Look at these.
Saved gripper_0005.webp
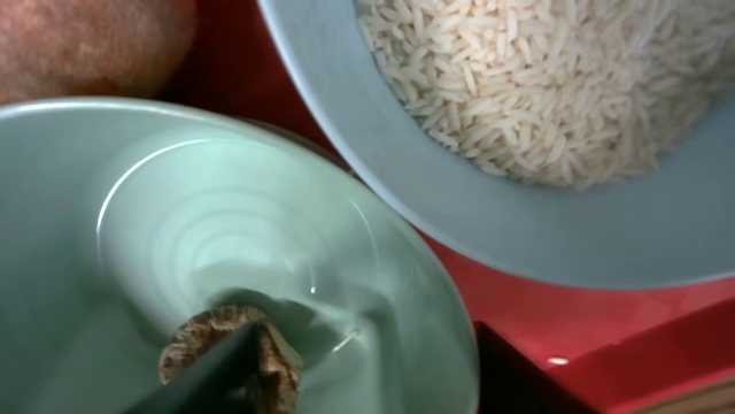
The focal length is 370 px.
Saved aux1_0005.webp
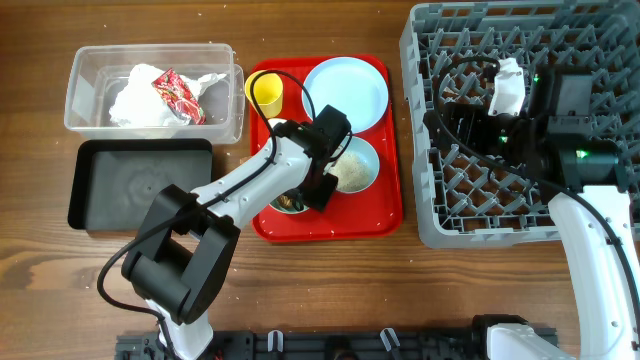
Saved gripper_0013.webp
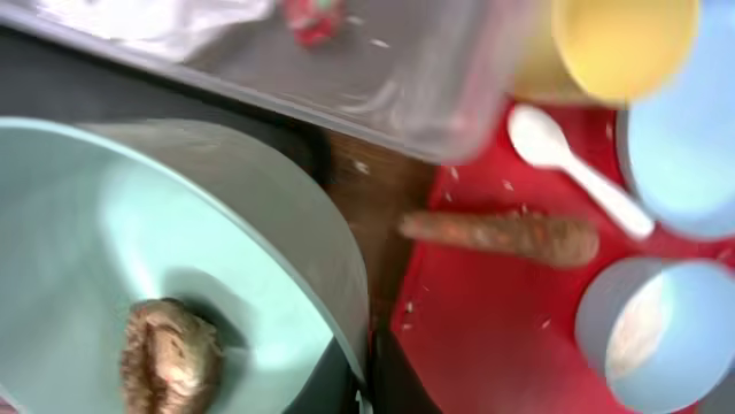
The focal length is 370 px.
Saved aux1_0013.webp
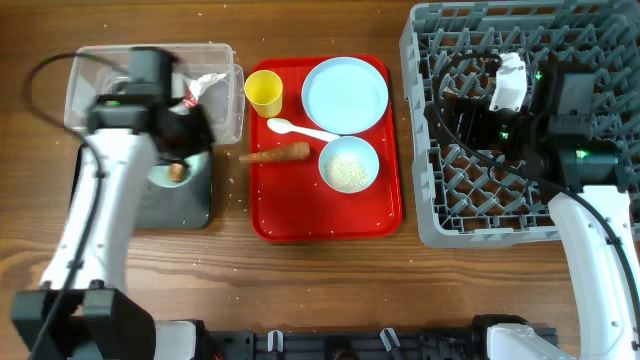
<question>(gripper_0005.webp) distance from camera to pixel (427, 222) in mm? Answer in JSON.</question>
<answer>{"value_mm": 60}</answer>
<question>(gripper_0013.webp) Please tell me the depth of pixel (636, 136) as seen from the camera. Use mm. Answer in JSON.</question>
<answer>{"value_mm": 279}</answer>
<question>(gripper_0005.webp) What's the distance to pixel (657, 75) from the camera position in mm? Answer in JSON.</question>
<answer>{"value_mm": 84}</answer>
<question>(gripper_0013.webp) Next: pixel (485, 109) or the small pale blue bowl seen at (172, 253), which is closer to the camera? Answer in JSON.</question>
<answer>{"value": "small pale blue bowl seen at (172, 253)"}</answer>
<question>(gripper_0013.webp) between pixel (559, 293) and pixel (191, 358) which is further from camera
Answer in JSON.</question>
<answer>{"value": "pixel (559, 293)"}</answer>
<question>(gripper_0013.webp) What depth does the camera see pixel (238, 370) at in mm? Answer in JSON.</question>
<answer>{"value_mm": 134}</answer>
